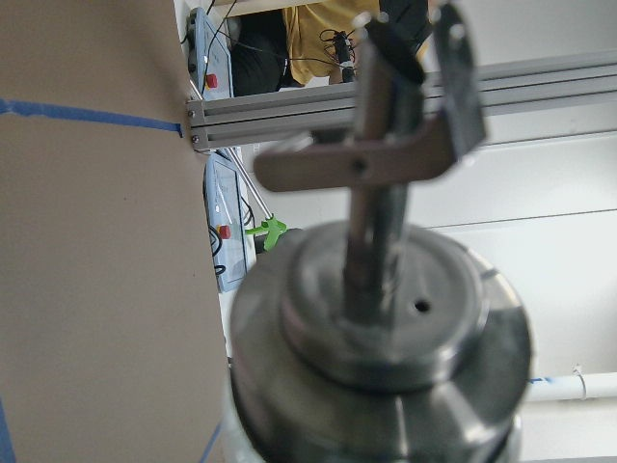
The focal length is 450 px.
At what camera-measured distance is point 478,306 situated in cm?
13.0

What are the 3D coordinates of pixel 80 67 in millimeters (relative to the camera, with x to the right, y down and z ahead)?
(-187, -133, 364)

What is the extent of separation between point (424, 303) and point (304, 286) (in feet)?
0.12

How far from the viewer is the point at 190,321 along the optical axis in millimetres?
542

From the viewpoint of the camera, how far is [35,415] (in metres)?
0.28

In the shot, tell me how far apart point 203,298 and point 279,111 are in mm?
265

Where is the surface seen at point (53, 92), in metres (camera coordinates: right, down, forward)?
(-0.188, -0.101, 0.327)

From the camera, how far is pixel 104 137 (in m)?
0.39

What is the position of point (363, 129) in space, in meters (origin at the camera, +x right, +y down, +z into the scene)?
(0.014, -0.025, 0.112)

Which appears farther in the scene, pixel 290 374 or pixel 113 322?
pixel 113 322

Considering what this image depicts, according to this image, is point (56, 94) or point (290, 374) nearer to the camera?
point (290, 374)

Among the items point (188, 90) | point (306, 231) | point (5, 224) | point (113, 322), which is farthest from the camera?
point (188, 90)

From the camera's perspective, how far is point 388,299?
0.13m

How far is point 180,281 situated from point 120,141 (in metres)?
0.18

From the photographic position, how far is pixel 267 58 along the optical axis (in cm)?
147.0

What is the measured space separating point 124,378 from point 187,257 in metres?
0.19

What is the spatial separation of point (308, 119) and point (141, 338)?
32.8 cm

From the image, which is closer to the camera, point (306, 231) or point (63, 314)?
point (306, 231)

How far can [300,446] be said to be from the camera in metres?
0.12

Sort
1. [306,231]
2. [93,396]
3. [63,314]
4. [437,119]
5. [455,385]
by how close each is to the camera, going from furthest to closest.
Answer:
[93,396]
[63,314]
[306,231]
[455,385]
[437,119]

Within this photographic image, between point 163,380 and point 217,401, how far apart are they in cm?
17.4

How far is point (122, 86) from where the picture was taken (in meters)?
0.43

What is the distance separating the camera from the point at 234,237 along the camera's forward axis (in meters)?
1.03
